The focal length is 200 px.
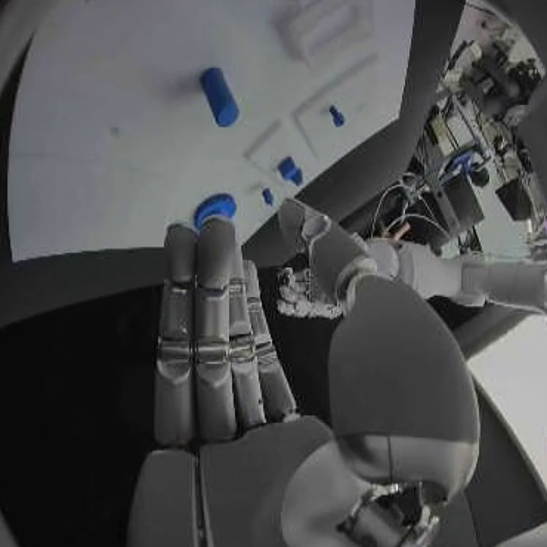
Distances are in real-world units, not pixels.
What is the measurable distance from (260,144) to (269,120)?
0.028 meters

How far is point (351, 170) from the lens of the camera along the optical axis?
15.71 inches

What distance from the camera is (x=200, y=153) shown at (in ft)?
0.606

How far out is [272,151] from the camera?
23.8 cm

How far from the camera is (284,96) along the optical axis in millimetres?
173

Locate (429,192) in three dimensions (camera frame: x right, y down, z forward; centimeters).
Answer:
(97.9, -45.1, 100.7)

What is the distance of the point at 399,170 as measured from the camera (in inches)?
21.01

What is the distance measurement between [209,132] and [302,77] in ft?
0.315

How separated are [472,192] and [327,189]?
1348mm

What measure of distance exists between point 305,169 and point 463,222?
52.19 inches

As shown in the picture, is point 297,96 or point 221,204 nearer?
point 297,96

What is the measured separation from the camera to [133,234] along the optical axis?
216 millimetres

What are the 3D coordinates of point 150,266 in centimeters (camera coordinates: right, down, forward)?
(-21.4, -1.4, 31.6)

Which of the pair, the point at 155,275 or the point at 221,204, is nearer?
the point at 221,204

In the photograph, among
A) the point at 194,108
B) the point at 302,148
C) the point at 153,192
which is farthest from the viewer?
the point at 302,148

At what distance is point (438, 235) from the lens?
969 millimetres

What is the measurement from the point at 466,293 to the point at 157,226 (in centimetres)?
65.8

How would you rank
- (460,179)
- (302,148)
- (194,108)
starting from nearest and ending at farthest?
(194,108) < (302,148) < (460,179)

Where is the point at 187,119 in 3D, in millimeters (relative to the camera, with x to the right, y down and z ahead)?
(-74, -104, 145)

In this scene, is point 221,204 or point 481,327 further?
point 481,327

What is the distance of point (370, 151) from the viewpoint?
355mm

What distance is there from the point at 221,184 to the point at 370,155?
31.8cm

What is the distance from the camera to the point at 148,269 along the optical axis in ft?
1.043
